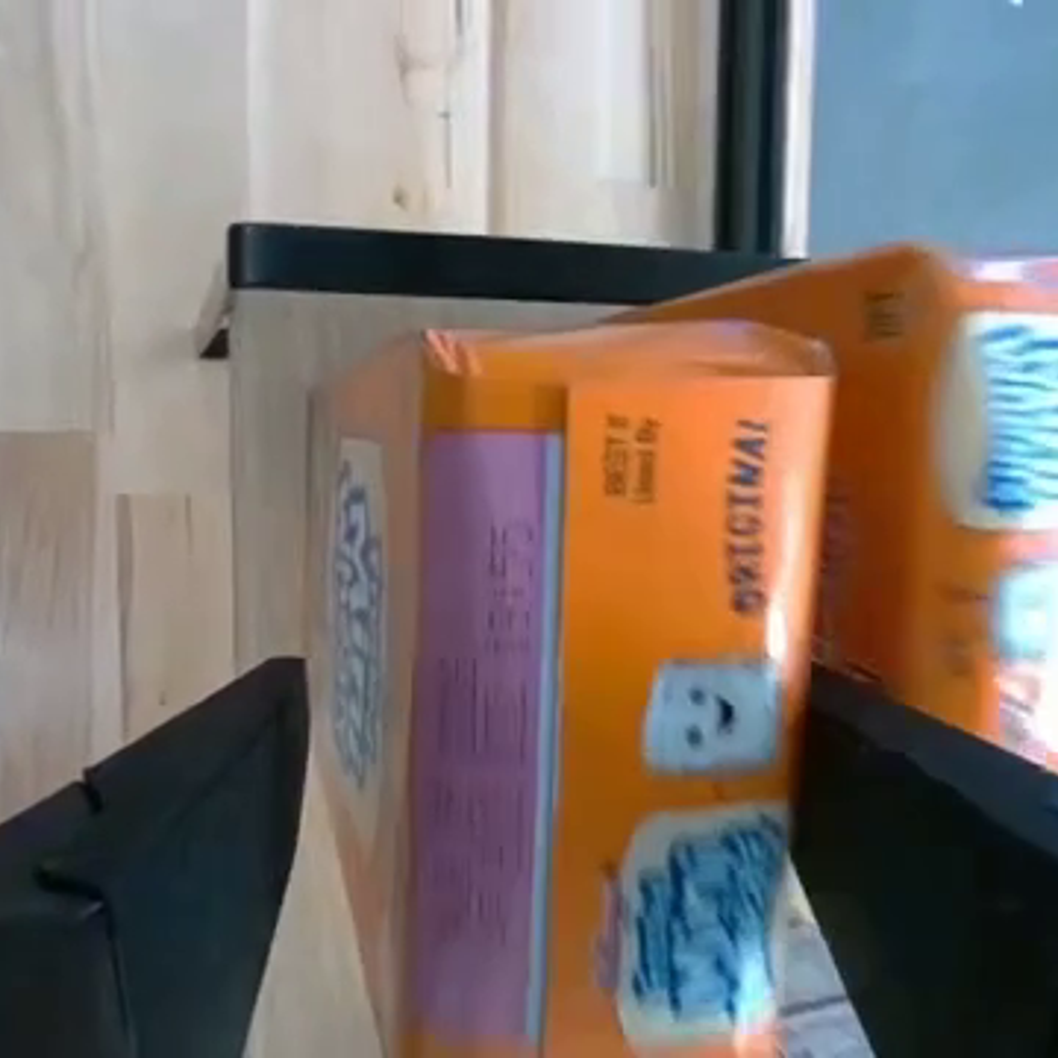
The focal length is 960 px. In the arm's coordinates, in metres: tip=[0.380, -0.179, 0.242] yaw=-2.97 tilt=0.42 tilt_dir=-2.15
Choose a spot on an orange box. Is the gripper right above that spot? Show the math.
Orange box: at (568, 474)
Spot straight below the gripper: (546, 692)
Offset right in the image ≈ -0.009 m, after correcting for the viewing angle (in raw pixels, the point is right of the landing spot)
Offset up in the image ≈ 0.025 m
Image right, in the arm's axes = (cos(yaw), sin(yaw)) = (cos(-2.97), sin(-2.97)) = (-0.985, -0.171)
Image up, in the arm's axes = (-sin(yaw), cos(yaw)) = (0.171, -0.985)
Move = offset right × image right + offset up × image up = -0.009 × (-0.985, -0.171) + 0.025 × (0.171, -0.985) = (0.013, -0.023) m
Goal = tip + move = (0.380, -0.179) + (0.013, -0.023) = (0.393, -0.202) m
Length of the move = √(0.013² + (-0.023)²) = 0.026 m
Lined up (within 0.02 m)? 0.026 ≥ 0.02, so no
